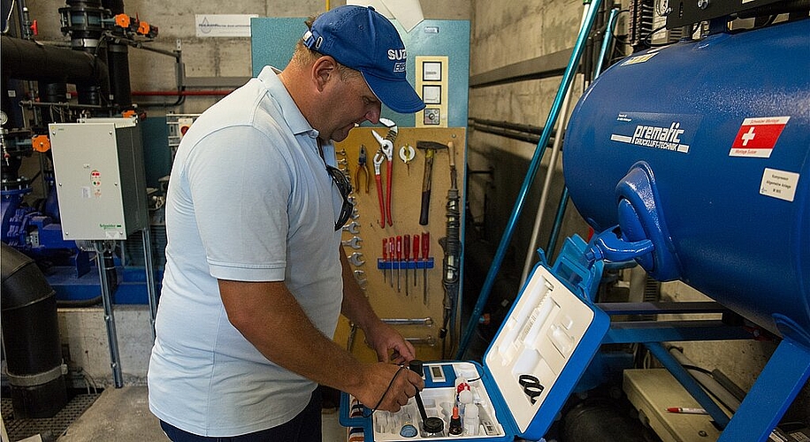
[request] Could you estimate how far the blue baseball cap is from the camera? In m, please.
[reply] 1.38
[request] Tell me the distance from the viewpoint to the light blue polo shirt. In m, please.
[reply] 1.29
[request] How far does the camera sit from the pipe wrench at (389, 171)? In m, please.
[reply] 2.47
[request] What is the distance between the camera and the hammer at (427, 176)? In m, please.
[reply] 2.48
